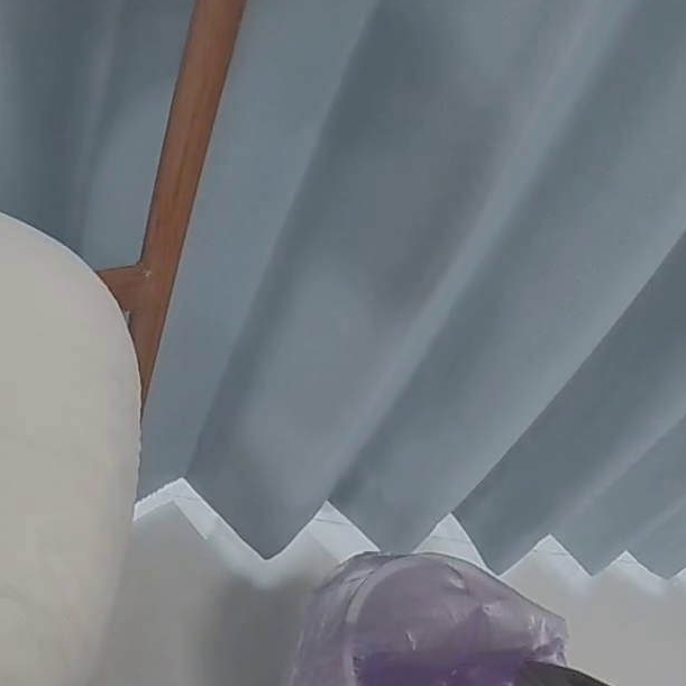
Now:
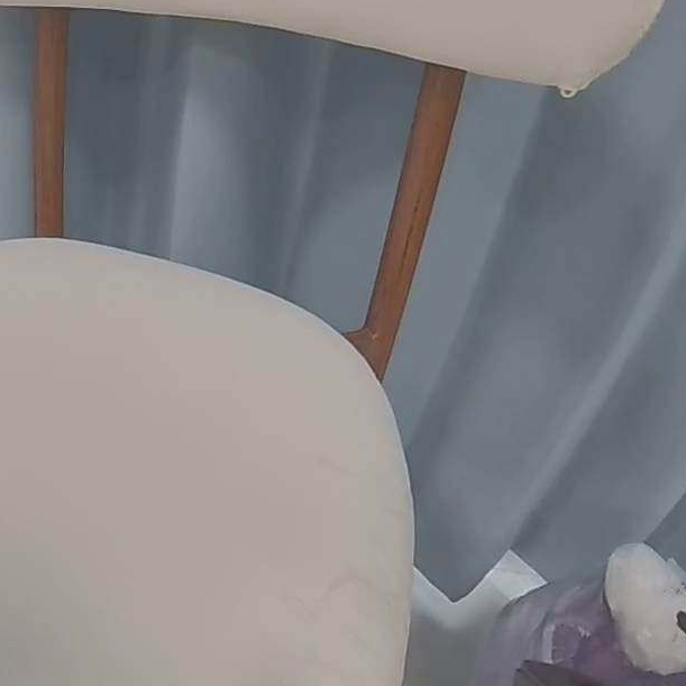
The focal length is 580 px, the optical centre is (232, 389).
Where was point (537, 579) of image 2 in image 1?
[364, 540]
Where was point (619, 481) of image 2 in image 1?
[439, 436]
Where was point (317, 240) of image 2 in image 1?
[107, 162]
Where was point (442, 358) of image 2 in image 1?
[249, 301]
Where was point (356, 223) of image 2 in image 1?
[152, 146]
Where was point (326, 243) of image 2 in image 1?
[114, 164]
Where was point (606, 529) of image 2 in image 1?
[426, 485]
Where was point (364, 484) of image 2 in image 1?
[63, 460]
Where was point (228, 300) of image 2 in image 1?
out of view
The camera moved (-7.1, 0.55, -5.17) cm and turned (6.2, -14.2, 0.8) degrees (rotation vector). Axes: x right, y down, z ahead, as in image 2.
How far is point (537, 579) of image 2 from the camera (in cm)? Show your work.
Match in image 1: (364, 540)
Lens distortion: too large to triangulate
Depth ≈ 73.0 cm
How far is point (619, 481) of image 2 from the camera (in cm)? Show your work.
Match in image 1: (439, 436)
Lens distortion: too large to triangulate
Depth ≈ 60.1 cm
